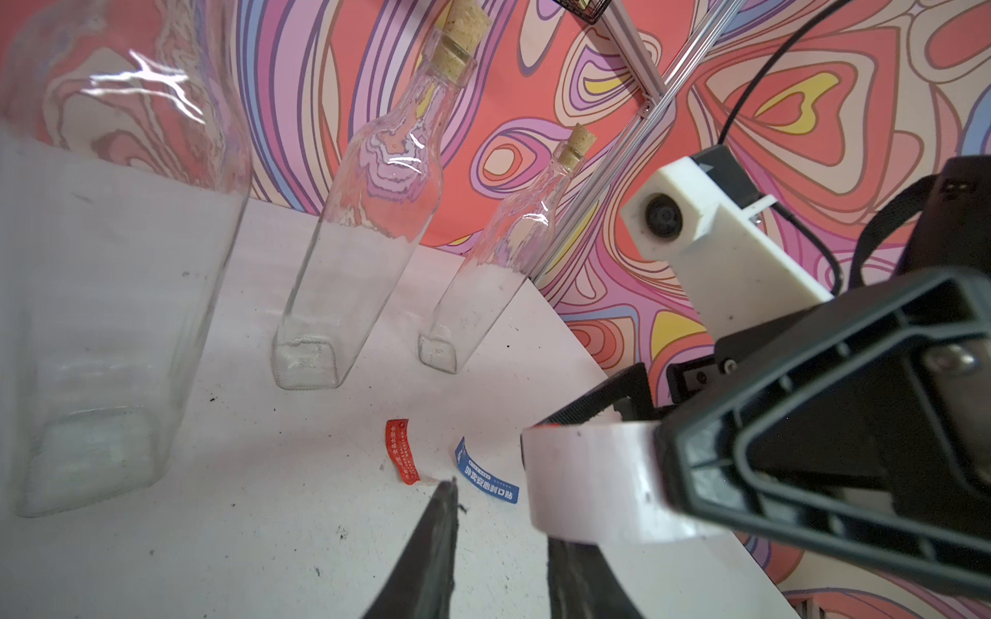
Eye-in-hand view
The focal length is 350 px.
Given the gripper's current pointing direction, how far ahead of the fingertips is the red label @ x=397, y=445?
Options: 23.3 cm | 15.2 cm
15.2 cm
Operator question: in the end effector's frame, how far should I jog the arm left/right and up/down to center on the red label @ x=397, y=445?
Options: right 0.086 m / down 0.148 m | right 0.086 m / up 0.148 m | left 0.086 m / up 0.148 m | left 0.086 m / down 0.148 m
left 0.086 m / down 0.148 m
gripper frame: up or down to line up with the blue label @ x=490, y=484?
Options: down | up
down
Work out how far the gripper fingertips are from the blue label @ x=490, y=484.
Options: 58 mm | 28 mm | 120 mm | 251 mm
251 mm
